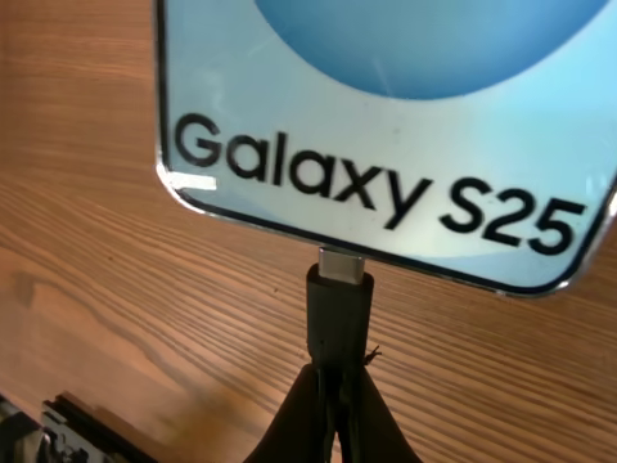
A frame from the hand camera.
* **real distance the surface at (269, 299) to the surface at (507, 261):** 28.0 centimetres
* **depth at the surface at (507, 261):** 6.1 centimetres
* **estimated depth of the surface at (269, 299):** 33.0 centimetres
